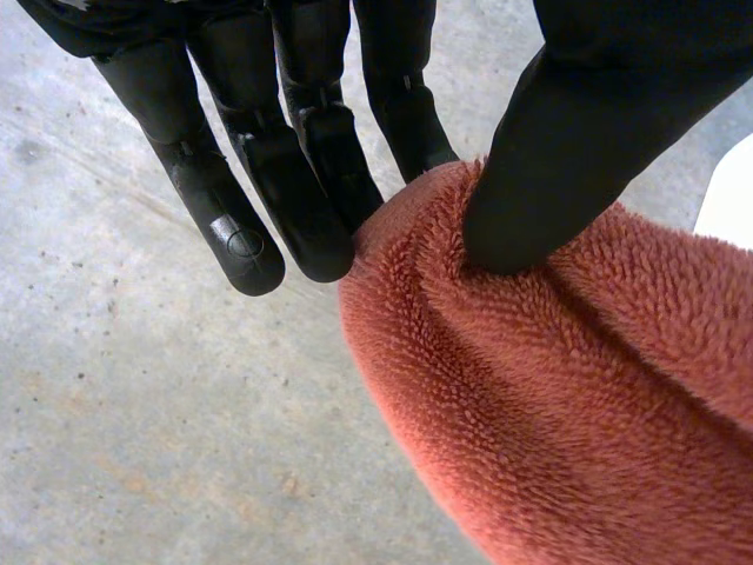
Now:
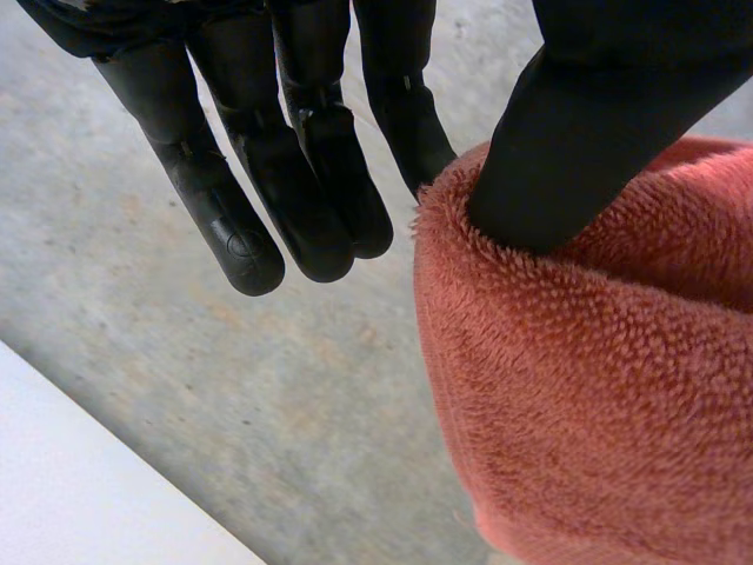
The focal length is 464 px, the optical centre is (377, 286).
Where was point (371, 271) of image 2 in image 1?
[288, 420]
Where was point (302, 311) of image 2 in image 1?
[222, 470]
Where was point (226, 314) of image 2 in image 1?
[141, 485]
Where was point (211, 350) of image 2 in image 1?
[124, 527]
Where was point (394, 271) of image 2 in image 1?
[310, 417]
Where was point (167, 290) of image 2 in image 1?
[75, 467]
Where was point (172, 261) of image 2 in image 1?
[80, 435]
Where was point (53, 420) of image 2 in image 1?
out of view
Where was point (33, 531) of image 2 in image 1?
out of view
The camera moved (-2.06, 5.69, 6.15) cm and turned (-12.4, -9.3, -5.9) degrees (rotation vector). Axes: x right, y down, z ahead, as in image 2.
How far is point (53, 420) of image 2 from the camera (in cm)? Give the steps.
Same point in image 1: out of view, so can't triangulate
Estimated depth ≈ 55.3 cm
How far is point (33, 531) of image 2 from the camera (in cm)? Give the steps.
Same point in image 1: out of view, so can't triangulate
Estimated depth ≈ 41.1 cm
